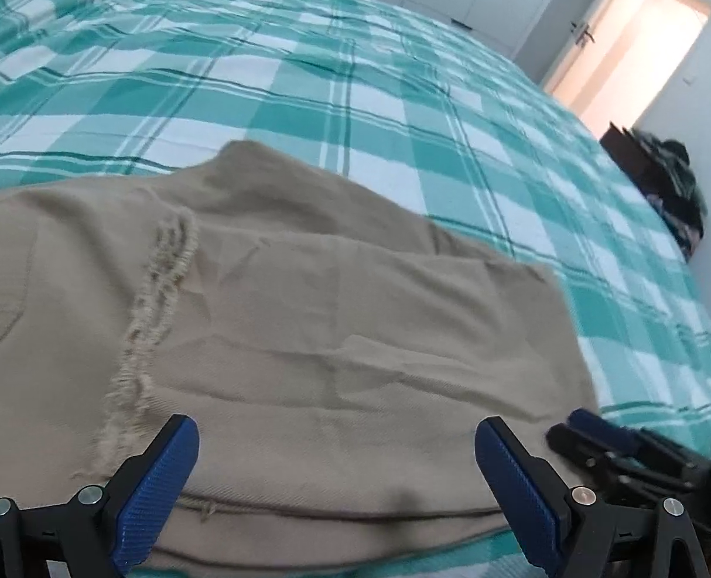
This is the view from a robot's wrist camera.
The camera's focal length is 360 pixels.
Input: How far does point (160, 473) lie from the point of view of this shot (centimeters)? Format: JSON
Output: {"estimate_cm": 7.4}
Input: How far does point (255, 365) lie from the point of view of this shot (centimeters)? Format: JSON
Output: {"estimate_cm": 16.7}
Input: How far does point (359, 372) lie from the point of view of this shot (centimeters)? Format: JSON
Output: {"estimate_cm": 18.5}
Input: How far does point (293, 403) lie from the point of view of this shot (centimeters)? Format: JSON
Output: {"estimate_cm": 16.2}
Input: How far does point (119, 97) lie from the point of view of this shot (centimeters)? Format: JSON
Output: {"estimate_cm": 28.2}
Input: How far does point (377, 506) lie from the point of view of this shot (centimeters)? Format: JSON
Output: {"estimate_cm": 13.1}
